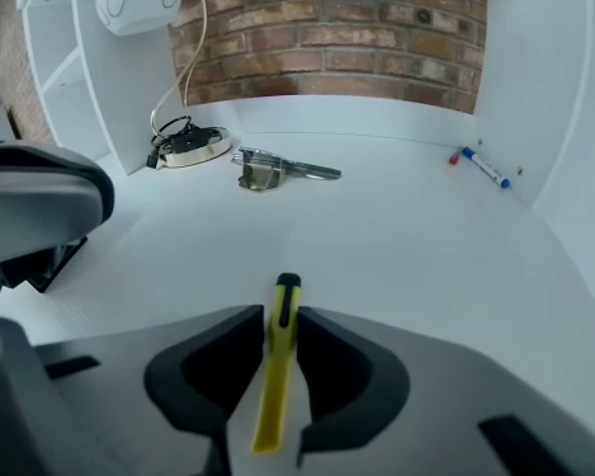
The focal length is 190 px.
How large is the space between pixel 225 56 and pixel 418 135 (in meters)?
0.499

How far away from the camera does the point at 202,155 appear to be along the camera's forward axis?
28.0cm

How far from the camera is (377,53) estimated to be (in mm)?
291

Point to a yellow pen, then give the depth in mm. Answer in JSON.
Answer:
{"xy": [275, 368], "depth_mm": 102}

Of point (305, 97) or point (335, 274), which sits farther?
point (305, 97)

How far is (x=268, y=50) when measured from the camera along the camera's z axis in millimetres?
315

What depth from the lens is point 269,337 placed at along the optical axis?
0.109 m

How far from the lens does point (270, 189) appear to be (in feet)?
0.715

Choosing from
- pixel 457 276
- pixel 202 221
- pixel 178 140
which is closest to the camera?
pixel 457 276

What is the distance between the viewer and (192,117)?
15.24 inches

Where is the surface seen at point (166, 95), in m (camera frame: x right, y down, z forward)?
(-0.215, -0.230, 0.221)

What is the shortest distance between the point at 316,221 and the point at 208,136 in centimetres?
24.3

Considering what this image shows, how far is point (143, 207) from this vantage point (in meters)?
0.200

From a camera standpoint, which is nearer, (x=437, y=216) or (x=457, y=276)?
(x=457, y=276)

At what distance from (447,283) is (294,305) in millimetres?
117

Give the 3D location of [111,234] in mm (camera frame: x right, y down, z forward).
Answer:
(-216, 2, 166)

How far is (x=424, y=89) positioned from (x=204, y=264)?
21.67 inches

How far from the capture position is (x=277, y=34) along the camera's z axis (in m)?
0.288
